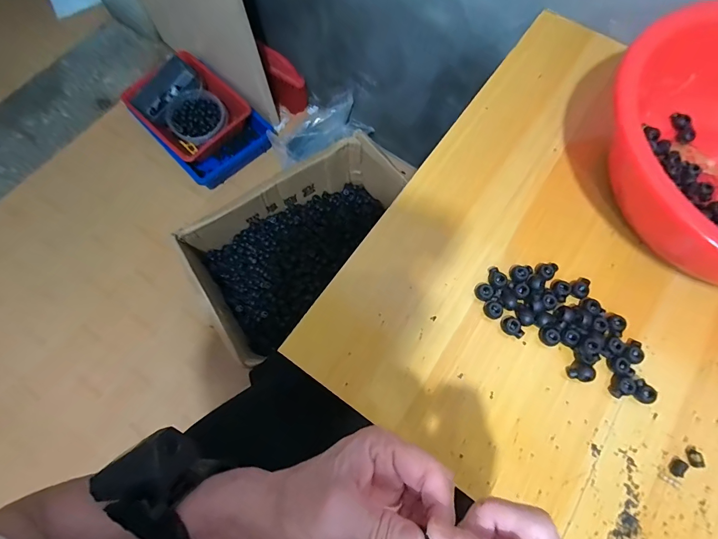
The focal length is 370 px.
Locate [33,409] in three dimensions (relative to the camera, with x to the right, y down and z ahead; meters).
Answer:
(-0.849, 0.366, 0.978)

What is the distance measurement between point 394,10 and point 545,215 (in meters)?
0.492

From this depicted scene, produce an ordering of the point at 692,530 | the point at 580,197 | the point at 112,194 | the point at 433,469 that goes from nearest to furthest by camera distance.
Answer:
the point at 433,469, the point at 692,530, the point at 580,197, the point at 112,194

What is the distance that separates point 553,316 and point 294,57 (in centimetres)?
91.9

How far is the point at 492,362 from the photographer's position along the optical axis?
1.188 feet

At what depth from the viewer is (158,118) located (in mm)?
1019

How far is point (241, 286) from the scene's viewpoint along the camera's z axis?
2.597 feet

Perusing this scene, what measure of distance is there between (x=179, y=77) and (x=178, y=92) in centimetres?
3.9

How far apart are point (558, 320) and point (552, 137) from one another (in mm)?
235

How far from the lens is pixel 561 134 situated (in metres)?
0.456

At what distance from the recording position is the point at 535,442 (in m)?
0.337

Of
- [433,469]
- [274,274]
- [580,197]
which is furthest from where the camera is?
[274,274]

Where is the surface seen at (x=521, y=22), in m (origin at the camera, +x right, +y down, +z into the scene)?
(0.254, -0.383, 0.575)

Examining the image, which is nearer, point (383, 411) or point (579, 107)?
point (383, 411)

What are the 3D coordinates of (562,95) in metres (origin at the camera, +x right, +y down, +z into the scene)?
(0.263, -0.226, 0.477)

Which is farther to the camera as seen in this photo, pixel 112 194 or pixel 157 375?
pixel 157 375

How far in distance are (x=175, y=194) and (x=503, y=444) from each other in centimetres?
90.7

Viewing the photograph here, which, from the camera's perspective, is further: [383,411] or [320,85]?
[320,85]

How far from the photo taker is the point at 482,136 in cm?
45.5

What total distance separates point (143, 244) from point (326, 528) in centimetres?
90.3

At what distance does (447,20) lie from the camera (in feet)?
2.043

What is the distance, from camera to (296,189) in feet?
2.750

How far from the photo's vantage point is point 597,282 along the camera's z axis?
0.388 m
